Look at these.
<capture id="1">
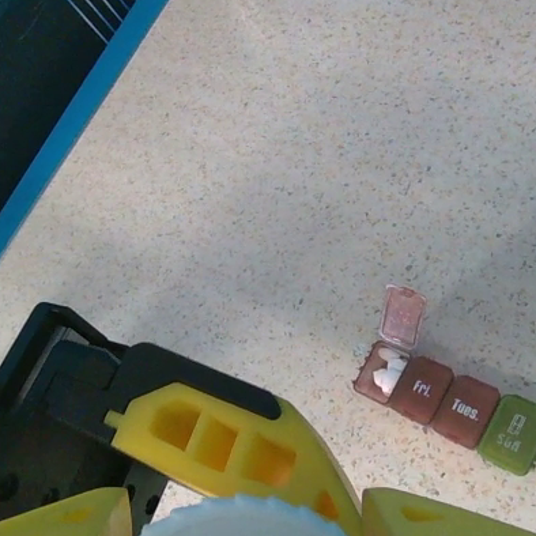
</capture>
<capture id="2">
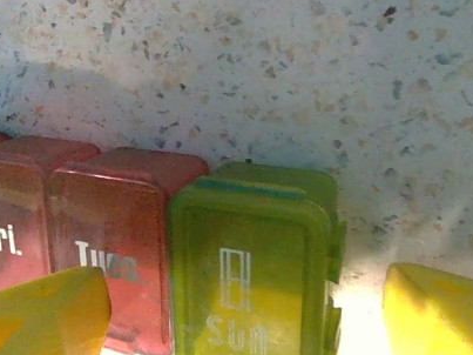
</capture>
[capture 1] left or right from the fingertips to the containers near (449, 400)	right
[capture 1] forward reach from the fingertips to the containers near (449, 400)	198 mm
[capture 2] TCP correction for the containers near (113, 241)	left by 26 mm, up by 10 mm
